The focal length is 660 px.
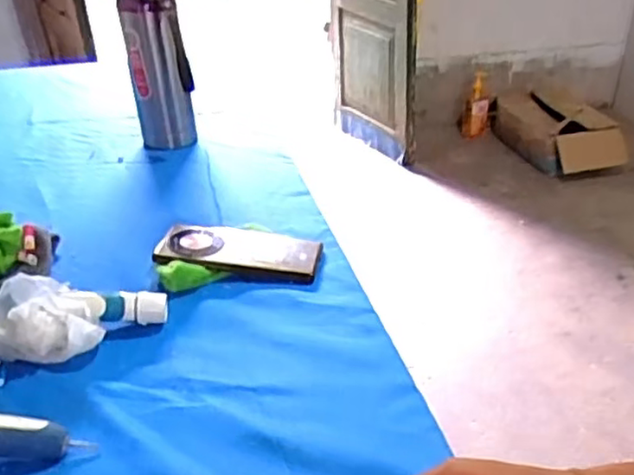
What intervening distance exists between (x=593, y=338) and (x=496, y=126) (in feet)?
3.690

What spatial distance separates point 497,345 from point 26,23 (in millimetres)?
1998

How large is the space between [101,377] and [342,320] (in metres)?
0.209

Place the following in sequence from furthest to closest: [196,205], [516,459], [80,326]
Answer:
[516,459], [196,205], [80,326]

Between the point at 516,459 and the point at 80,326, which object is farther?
the point at 516,459

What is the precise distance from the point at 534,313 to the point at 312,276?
105.5 cm

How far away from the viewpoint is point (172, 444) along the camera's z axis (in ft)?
1.554

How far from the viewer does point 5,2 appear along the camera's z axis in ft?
8.058

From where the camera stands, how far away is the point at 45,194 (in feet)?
2.792

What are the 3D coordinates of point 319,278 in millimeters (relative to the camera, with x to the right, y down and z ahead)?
(4, 42, 665)

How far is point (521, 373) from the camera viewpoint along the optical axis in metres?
1.349

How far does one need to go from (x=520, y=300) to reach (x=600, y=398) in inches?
15.30

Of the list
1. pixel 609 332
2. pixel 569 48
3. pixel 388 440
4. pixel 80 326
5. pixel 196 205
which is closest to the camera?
pixel 388 440

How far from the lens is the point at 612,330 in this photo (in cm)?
152.1

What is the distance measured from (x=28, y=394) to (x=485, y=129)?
216.4 centimetres

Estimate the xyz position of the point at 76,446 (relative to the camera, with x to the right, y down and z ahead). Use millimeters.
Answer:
(-170, 150, 472)

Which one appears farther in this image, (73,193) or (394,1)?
(394,1)

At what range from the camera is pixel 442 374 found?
1.388 m

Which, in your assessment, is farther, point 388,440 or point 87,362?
point 87,362

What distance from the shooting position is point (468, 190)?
2153 millimetres

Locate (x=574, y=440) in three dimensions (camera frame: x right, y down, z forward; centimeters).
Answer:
(47.8, 37.6, 114.9)

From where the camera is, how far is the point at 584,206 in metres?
2.047

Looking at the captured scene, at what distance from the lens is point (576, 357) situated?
1.432 m
